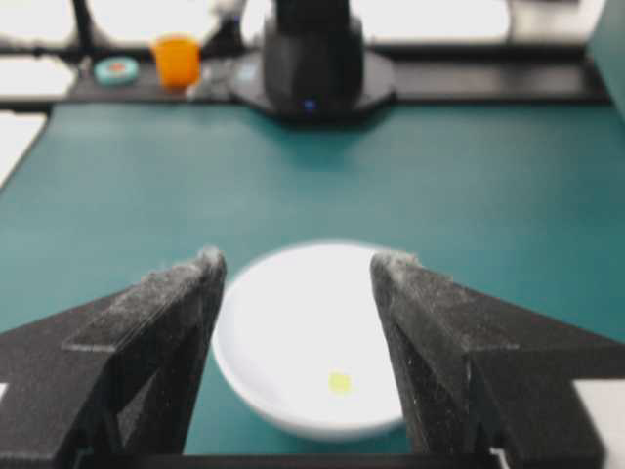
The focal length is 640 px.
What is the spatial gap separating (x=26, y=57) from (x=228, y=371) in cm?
73.7

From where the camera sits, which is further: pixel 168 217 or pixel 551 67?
pixel 551 67

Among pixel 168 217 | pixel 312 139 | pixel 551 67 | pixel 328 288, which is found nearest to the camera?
pixel 328 288

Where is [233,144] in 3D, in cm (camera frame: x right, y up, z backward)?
(-8.3, 11.0, -70.4)

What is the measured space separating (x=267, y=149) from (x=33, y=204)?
0.798 feet

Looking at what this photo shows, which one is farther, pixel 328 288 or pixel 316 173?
pixel 316 173

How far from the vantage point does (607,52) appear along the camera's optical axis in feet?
2.50

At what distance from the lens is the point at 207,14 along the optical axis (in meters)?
1.02

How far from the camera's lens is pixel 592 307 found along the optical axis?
49.5cm

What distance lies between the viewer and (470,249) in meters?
0.55

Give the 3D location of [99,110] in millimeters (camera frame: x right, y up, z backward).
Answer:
(-255, 161, -772)

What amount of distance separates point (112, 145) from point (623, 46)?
0.59 m

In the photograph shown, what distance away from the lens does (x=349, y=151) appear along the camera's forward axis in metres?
0.69

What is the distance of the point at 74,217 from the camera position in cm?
59.5

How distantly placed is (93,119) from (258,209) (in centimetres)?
28.0

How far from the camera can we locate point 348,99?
728 millimetres

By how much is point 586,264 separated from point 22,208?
0.52 m

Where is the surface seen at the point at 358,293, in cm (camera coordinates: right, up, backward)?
(3.7, -3.7, -46.5)

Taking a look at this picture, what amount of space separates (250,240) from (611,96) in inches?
18.74

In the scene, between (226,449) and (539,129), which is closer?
(226,449)

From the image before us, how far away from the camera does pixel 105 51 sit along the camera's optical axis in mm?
900

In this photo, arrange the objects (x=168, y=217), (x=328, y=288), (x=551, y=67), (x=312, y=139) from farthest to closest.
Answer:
(x=551, y=67), (x=312, y=139), (x=168, y=217), (x=328, y=288)

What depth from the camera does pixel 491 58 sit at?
2.917ft
